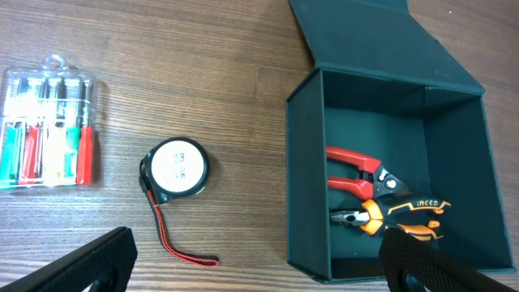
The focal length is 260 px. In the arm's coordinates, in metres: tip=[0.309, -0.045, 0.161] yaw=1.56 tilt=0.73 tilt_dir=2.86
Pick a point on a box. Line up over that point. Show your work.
Box: pixel (384, 102)
Spot straight below the gripper: (216, 221)
Gap right in the image ~ 0.184 m
Gap up in the image ~ 0.135 m
Image right, in the arm's axes = (cos(yaw), sin(yaw)) = (cos(1.56), sin(1.56)) = (0.011, 1.000)
Image up, in the arm's axes = (-sin(yaw), cos(yaw)) = (-1.000, 0.011)
Move = gap right * image right + gap up * image up = 0.184 * (0.011, 1.000) + 0.135 * (-1.000, 0.011) = (-0.133, 0.185) m
New position = tip + move = (0.309, -0.045) + (-0.133, 0.185) = (0.176, 0.140) m
Length of the move = sqrt((-0.133)**2 + 0.185**2) = 0.228 m
Already lined up (within 0.02 m)? 0.228 >= 0.02, so no
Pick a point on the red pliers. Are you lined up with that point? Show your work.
Red pliers: pixel (377, 183)
Spot straight below the gripper: (216, 221)
Gap right in the image ~ 0.178 m
Gap up in the image ~ 0.043 m
Image right, in the arm's axes = (cos(yaw), sin(yaw)) = (cos(1.56), sin(1.56)) = (0.011, 1.000)
Image up, in the arm's axes = (-sin(yaw), cos(yaw)) = (-1.000, 0.011)
Move = gap right * image right + gap up * image up = 0.178 * (0.011, 1.000) + 0.043 * (-1.000, 0.011) = (-0.041, 0.178) m
New position = tip + move = (0.309, -0.045) + (-0.041, 0.178) = (0.268, 0.133) m
Length of the move = sqrt((-0.041)**2 + 0.178**2) = 0.183 m
Lined up (within 0.02 m)? 0.183 >= 0.02, so no
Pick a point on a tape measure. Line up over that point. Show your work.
Tape measure: pixel (173, 169)
Spot straight below the gripper: (216, 221)
Gap right in the image ~ -0.042 m
Gap up in the image ~ 0.045 m
Image right, in the arm's axes = (cos(yaw), sin(yaw)) = (cos(1.56), sin(1.56)) = (0.011, 1.000)
Image up, in the arm's axes = (-sin(yaw), cos(yaw)) = (-1.000, 0.011)
Move = gap right * image right + gap up * image up = -0.042 * (0.011, 1.000) + 0.045 * (-1.000, 0.011) = (-0.045, -0.042) m
New position = tip + move = (0.309, -0.045) + (-0.045, -0.042) = (0.264, -0.087) m
Length of the move = sqrt((-0.045)**2 + (-0.042)**2) = 0.062 m
Already lined up (within 0.02 m)? 0.062 >= 0.02, so no
